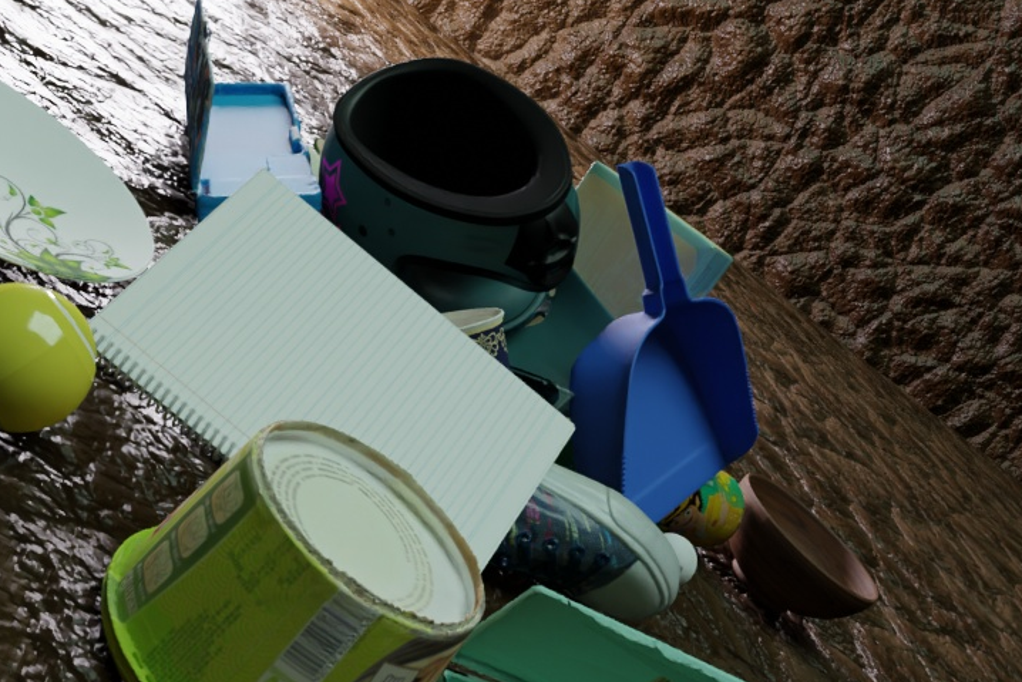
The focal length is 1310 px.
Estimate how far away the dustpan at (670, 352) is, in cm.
92.7
